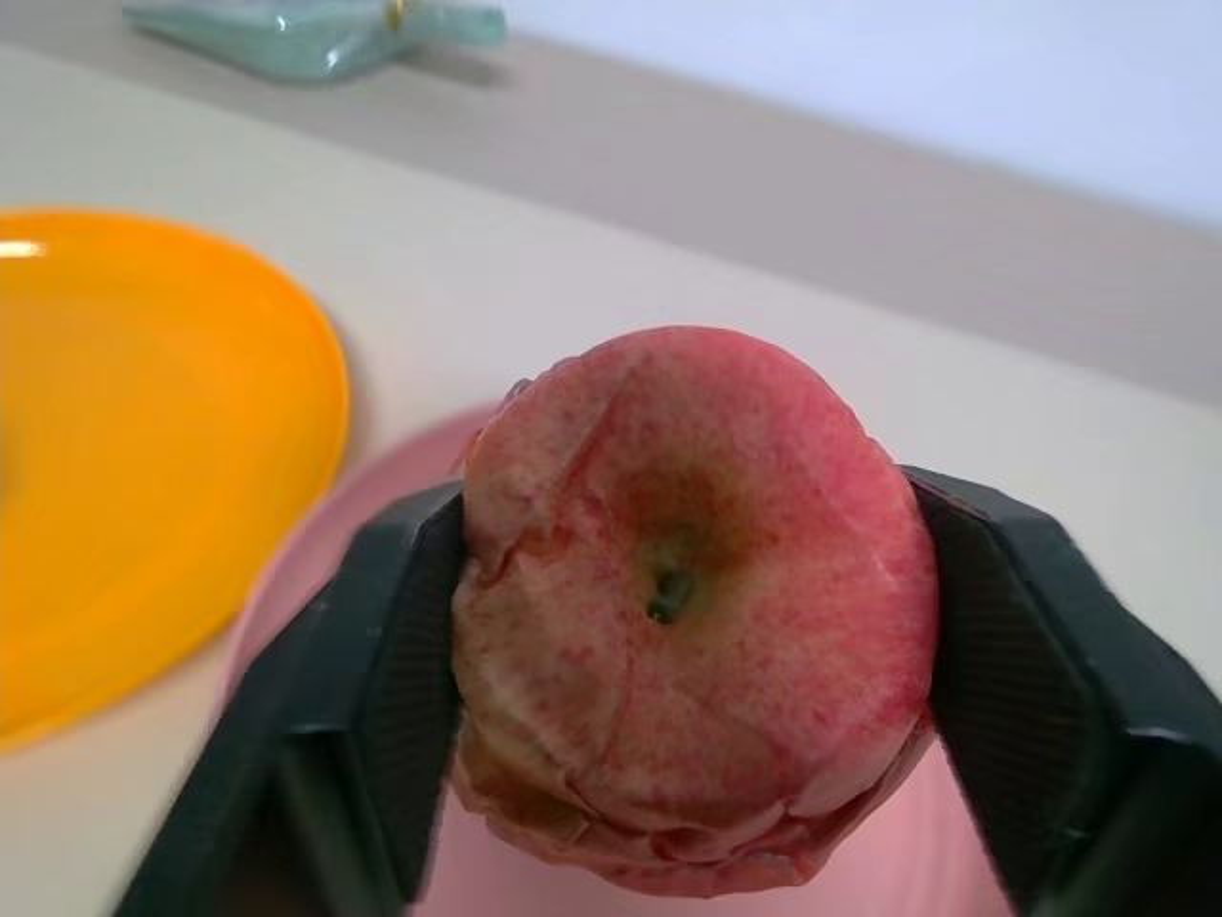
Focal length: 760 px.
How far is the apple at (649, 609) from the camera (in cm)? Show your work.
Physical size ≈ 5.0 cm
Edge pixels: (453, 597), (937, 628)
Size in pixels = sqrt((937 - 453)^2 + (628 - 597)^2) = 485 px
Distance = focal length * physical size / size in pixels = 760 * 5.0 / 485 = 7.8 cm
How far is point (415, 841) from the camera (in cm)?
6.9
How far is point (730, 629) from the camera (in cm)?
7.5
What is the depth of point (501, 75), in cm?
47.7
